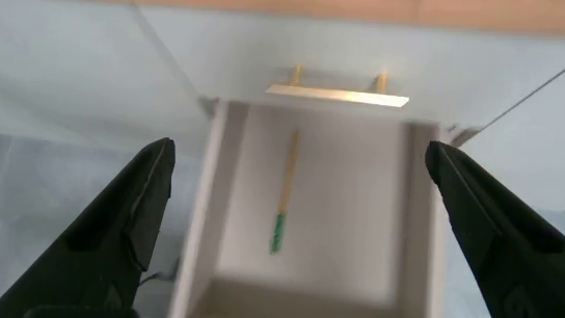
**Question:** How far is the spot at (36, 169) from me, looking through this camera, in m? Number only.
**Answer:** 1.00

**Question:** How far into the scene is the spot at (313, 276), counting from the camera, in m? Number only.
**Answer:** 0.56

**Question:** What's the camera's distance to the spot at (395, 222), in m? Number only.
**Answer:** 0.57

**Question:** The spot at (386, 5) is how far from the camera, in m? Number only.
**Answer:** 0.25

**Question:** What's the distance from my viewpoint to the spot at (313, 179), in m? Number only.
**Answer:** 0.59

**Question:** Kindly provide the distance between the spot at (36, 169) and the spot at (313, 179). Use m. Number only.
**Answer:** 0.88

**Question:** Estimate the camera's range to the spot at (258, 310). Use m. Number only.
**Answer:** 0.56

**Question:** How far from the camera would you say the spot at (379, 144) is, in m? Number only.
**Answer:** 0.59

